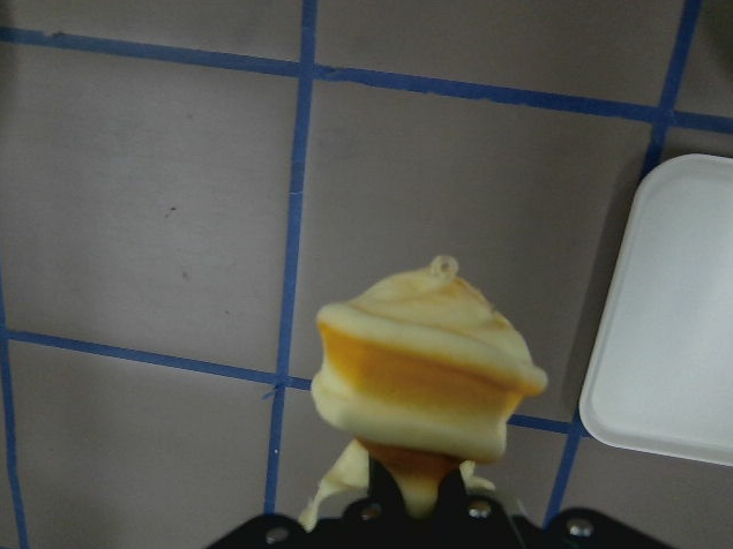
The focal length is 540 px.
1. Estimate the real-world distance between point (x=487, y=457) and point (x=47, y=408). Report lengths in cm. Answer in JSON.
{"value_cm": 48.0}
2. which of point (x=47, y=408) and point (x=348, y=296) does the camera see from farther away
Answer in JSON.
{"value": "point (x=47, y=408)"}
3. Is point (x=466, y=95) further away from the camera than point (x=553, y=401)? Answer in JSON.
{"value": false}
4. Estimate depth: point (x=487, y=457). Report lengths in cm. Answer in JSON.
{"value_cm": 12.1}
